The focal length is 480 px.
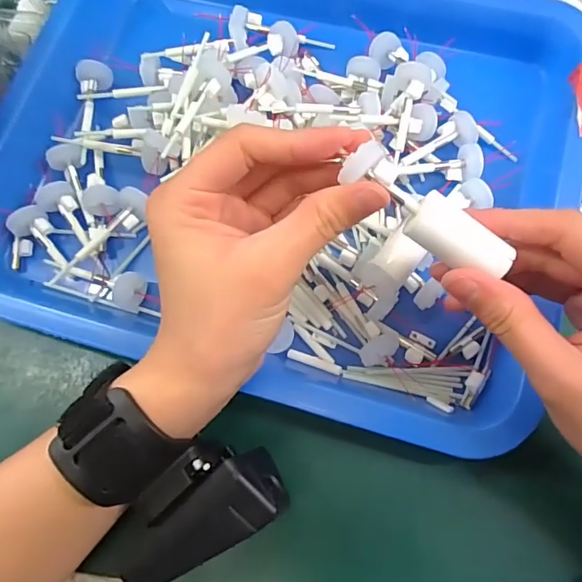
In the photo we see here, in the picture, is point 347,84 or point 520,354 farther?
point 347,84

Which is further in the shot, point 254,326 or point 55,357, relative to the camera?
point 55,357

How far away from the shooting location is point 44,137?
30.8cm

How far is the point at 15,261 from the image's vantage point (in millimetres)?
303

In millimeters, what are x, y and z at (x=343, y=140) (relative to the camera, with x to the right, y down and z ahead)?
(21, -59, 184)

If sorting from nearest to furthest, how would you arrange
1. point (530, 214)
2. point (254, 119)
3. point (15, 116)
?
point (530, 214)
point (254, 119)
point (15, 116)

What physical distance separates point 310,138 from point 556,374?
126 millimetres

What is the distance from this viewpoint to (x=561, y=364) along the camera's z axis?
16.6 cm

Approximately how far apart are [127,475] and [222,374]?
0.052 metres

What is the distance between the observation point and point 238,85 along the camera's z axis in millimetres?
306

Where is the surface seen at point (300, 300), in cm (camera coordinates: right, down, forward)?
(0.7, 0.5, 26.9)

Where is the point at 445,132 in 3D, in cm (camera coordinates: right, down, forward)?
(9.0, -9.3, 26.8)

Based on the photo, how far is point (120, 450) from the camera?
0.634 ft

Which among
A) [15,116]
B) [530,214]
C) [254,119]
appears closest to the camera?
[530,214]

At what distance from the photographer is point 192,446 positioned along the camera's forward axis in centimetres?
21.3

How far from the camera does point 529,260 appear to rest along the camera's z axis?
18.6 cm

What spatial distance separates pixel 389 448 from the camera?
24.5 centimetres

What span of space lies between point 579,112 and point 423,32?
0.127m

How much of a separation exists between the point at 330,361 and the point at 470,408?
0.076m

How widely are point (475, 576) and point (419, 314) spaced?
0.125 meters

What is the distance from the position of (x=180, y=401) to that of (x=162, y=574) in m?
0.082

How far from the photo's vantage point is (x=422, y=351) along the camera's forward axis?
0.831ft

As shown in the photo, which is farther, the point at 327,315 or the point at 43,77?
the point at 43,77
